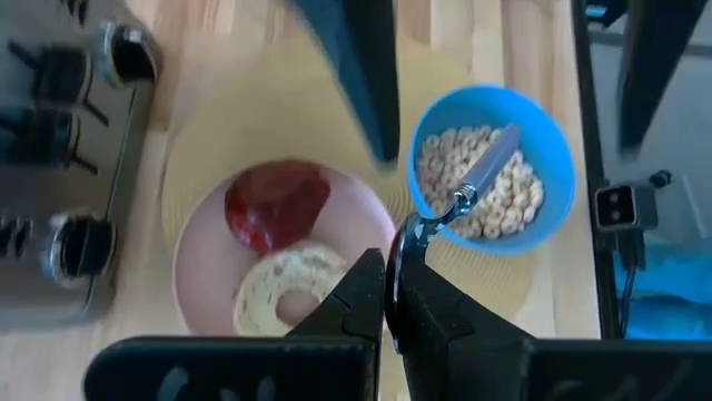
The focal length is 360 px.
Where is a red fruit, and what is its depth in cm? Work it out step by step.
Position in the image: (276, 206)
Opposite edges: (227, 222), (328, 186)
Span in the image = √((328 − 227)² + (222 − 186)²) = 107 px
Real span ≈ 8.8 cm
Distance = focal length × real span ÷ span in the image = 360 × 8.8 ÷ 107 = 29.6 cm
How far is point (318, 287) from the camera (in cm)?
31.5
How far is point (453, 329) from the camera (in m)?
0.06
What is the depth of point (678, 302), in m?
0.88
